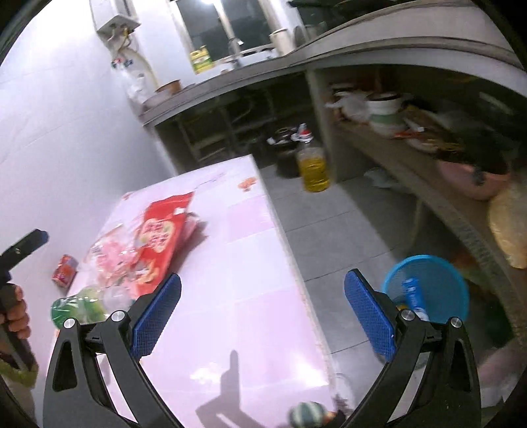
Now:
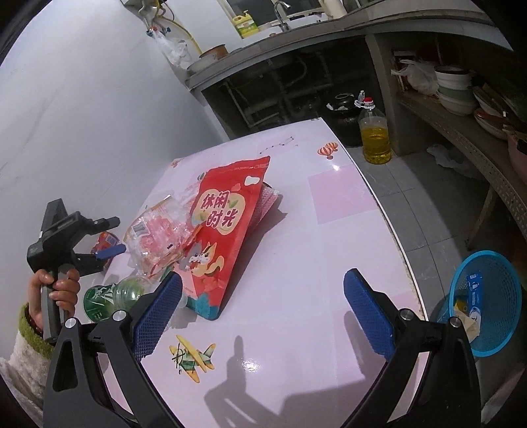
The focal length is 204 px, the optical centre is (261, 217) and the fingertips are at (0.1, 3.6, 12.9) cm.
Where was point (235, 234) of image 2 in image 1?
[166, 252]
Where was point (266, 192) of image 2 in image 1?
[188, 219]
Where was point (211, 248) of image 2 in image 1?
[150, 263]
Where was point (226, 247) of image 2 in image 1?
[160, 262]
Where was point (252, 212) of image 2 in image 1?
[178, 235]
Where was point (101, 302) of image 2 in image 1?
[68, 308]
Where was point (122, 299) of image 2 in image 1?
[84, 305]
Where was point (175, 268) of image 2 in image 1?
[124, 281]
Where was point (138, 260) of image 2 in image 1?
[95, 276]
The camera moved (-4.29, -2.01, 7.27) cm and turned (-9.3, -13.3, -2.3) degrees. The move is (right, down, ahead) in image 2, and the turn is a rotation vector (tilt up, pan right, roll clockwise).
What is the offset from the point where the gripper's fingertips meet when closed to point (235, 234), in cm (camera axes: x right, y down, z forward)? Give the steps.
In image 1: (166, 252)
Lens distortion: too large to triangulate
Depth by eye: about 22.6 cm
Right of the camera = (x - centre x) * depth / focal length = (235 - 261) * 22.6 / 204 = -2.9 cm
Down from the camera = (y - centre y) * depth / focal length = (234 - 217) * 22.6 / 204 = 1.9 cm
Offset = (right, down, depth) - fingertips = (-2.9, 1.9, 22.6) - (0.1, 3.6, 12.9) = (-3.0, -1.7, 9.7) cm
Is that point where the fingertips would close? no
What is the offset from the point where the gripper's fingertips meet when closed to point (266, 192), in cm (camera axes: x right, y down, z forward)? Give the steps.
In image 1: (188, 219)
Lens distortion: too large to triangulate
Depth by eye: about 24.2 cm
Right of the camera = (x - centre x) * depth / focal length = (266 - 261) * 24.2 / 204 = 0.6 cm
Down from the camera = (y - centre y) * depth / focal length = (192 - 217) * 24.2 / 204 = -3.0 cm
Offset = (right, down, depth) - fingertips = (0.6, -3.0, 24.2) - (0.1, 3.6, 12.9) = (0.5, -6.6, 11.3) cm
Is that point where the fingertips would close? no
